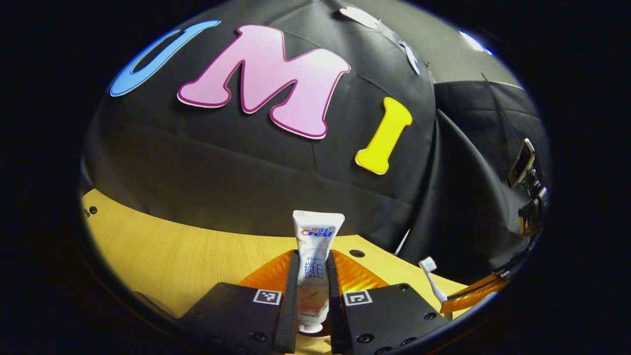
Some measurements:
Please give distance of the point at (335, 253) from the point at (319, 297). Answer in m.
0.049
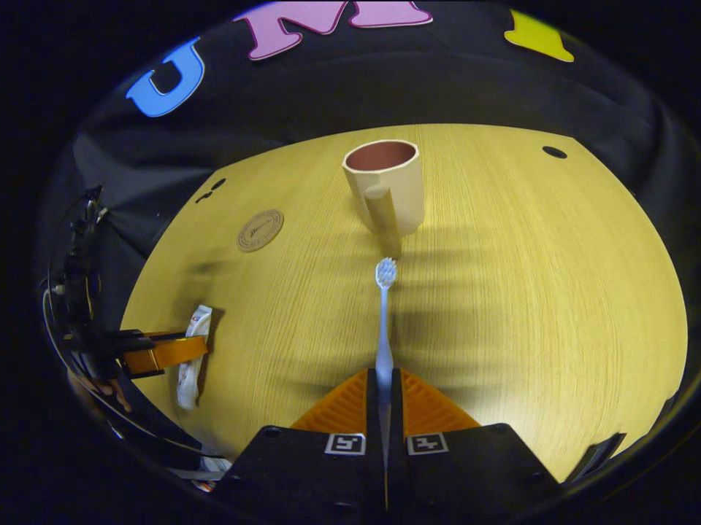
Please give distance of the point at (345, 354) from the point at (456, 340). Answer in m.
0.100
